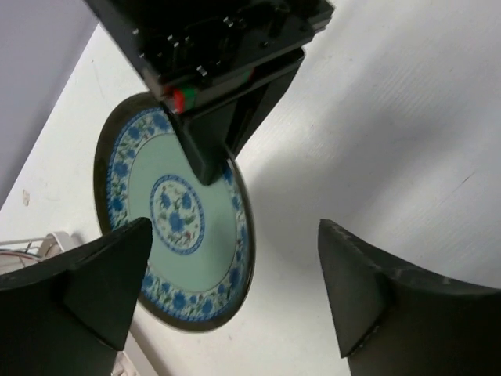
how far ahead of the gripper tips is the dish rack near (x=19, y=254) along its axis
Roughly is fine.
12 centimetres
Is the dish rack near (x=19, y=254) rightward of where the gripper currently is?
No
